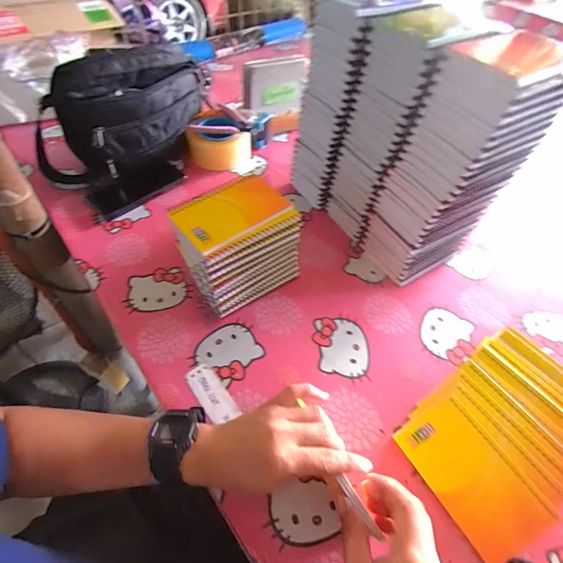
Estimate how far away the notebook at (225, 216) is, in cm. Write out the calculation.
Endpoints: (178, 236), (277, 191)
Physical size ≈ 13.1 cm
Apparent size = √((277 - 178)² + (236 - 191)²) = 109 px
Focal length ≈ 340 px
Depth = focal length · physical size / apparent size = 340 · 13.1 / 109 = 40.9 cm
